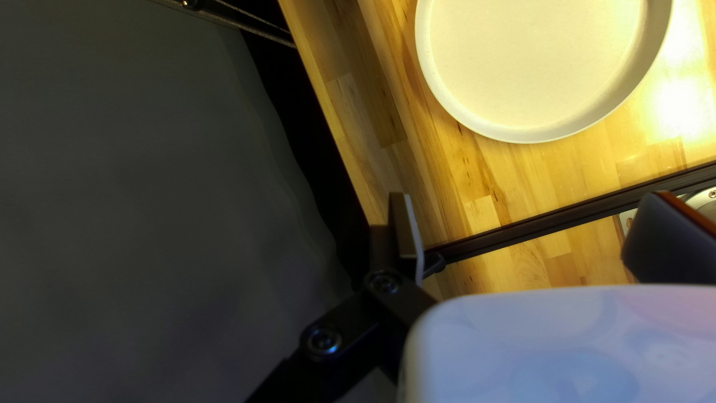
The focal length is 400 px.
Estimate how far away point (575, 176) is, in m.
0.464
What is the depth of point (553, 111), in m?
0.440
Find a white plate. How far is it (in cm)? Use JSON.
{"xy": [535, 63], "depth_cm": 43.0}
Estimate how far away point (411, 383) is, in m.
0.068
